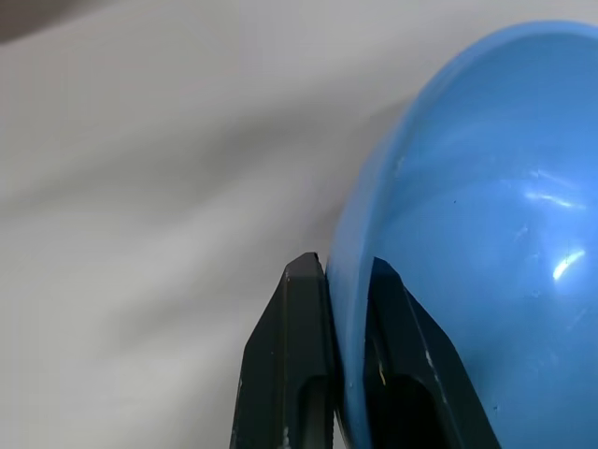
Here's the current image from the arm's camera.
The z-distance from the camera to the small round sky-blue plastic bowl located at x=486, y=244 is 5.0 inches.
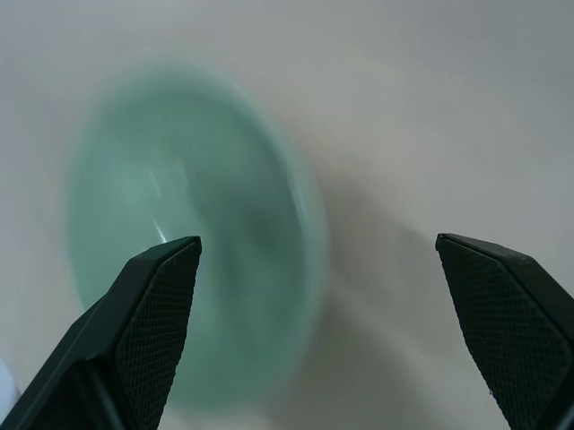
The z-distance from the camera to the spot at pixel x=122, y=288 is 2.7 inches.
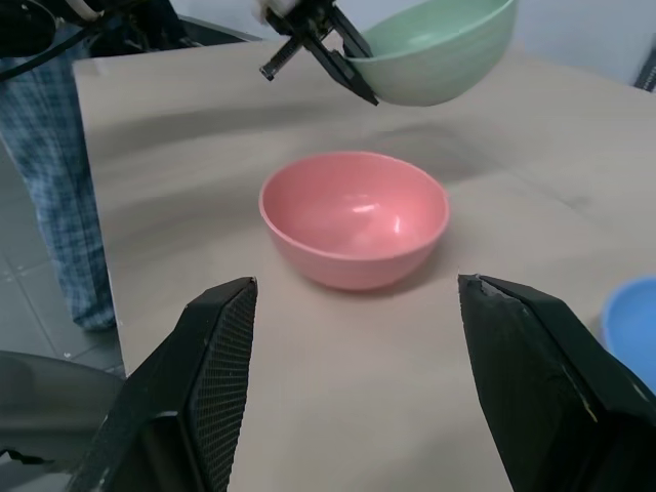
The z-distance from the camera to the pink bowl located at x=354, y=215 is 13.3 inches.
